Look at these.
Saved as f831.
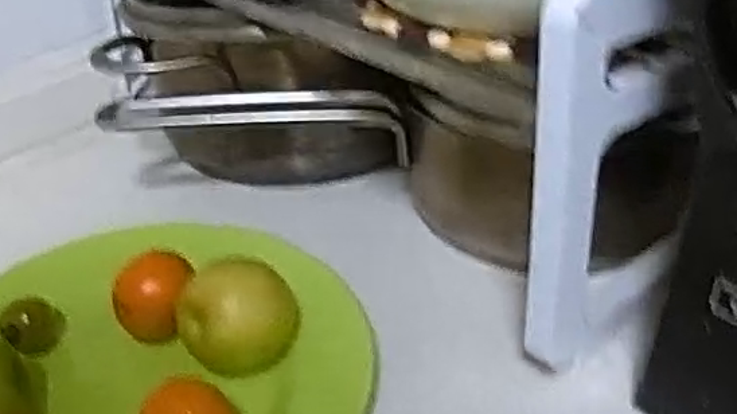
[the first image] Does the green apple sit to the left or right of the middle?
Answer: left
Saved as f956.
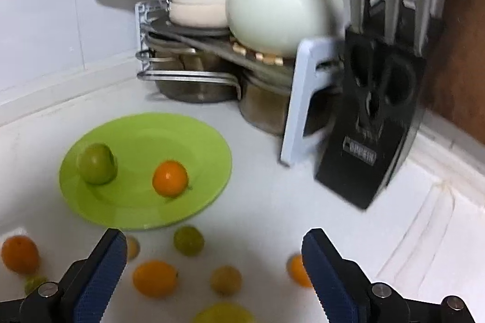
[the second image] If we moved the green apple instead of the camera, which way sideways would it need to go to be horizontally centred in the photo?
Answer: right
